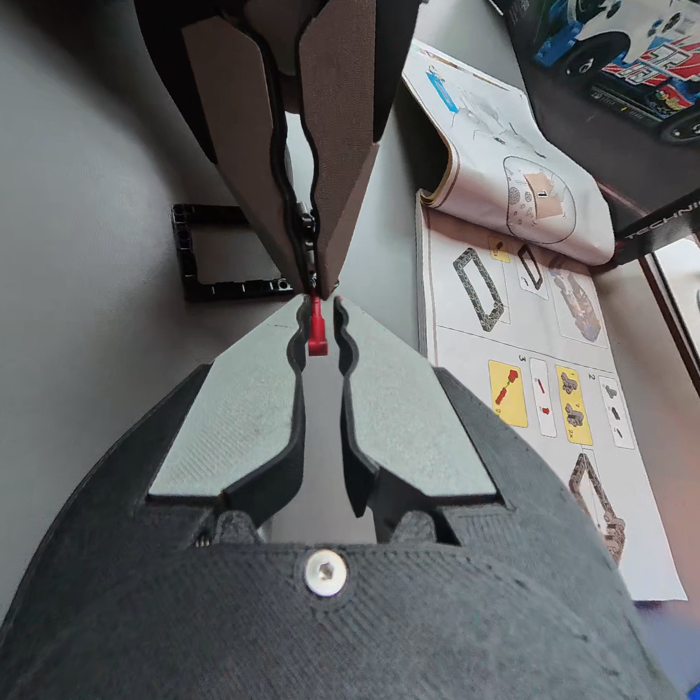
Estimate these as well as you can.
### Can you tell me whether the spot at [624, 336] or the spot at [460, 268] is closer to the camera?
The spot at [460, 268]

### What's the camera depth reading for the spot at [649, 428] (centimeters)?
~31.5 centimeters

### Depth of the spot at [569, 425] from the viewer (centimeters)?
~26.7 centimeters

